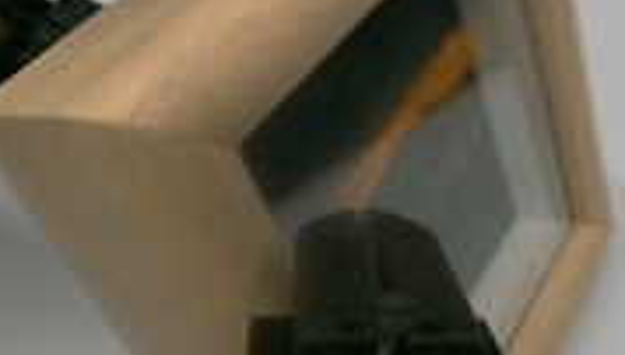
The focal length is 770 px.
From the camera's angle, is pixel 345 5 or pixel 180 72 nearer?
pixel 180 72

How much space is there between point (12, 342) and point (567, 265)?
14.8cm

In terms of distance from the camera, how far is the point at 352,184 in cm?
14.6

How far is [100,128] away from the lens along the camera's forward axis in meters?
0.080

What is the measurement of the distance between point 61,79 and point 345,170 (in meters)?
0.066

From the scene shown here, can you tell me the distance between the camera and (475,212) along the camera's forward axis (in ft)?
0.583

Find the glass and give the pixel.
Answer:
[433,152]

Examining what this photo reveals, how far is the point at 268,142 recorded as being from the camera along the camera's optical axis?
0.124m

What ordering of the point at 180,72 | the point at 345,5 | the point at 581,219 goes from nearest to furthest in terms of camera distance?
the point at 180,72
the point at 345,5
the point at 581,219

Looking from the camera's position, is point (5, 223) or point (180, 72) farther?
point (5, 223)

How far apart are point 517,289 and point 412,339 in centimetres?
12.2

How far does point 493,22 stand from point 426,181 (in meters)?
0.038

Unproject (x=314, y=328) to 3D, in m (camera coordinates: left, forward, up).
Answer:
(0.000, 0.075, -0.015)

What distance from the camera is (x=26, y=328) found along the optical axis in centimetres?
20.3

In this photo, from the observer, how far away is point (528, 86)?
182 mm

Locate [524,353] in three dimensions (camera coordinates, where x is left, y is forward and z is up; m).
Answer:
(-0.050, 0.178, -0.041)

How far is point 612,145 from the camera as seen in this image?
248 mm

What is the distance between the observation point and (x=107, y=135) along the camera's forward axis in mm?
81
